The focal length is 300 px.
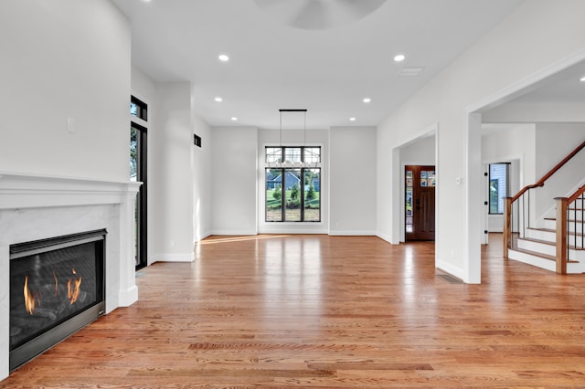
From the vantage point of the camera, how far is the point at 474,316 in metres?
2.95

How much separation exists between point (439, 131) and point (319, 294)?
3.29m

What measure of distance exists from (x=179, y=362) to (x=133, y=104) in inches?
164

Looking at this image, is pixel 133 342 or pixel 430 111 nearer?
pixel 133 342

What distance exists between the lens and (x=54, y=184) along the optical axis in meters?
2.27

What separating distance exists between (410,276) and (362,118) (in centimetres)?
467

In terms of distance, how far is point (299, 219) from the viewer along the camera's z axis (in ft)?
30.6

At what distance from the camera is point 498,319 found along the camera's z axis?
9.47 ft

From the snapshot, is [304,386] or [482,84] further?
[482,84]

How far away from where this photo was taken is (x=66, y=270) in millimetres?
2586

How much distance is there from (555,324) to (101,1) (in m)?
5.29

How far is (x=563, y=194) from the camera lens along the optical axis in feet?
22.5

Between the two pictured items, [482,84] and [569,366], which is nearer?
[569,366]

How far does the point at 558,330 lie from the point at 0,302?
4.29 m

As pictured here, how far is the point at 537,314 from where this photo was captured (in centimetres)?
300

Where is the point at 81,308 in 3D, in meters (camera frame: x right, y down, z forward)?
(-1.91, 1.03, 2.72)

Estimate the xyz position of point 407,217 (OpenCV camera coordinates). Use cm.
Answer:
(315, 64, 824)

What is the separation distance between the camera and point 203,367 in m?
2.07

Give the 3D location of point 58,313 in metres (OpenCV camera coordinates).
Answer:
(-1.92, 0.98, 2.46)

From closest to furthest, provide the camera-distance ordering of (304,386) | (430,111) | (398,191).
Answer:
(304,386), (430,111), (398,191)

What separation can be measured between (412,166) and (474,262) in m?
4.56

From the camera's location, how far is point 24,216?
212cm

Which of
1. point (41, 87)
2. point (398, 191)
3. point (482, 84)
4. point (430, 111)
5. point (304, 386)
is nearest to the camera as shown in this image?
point (304, 386)
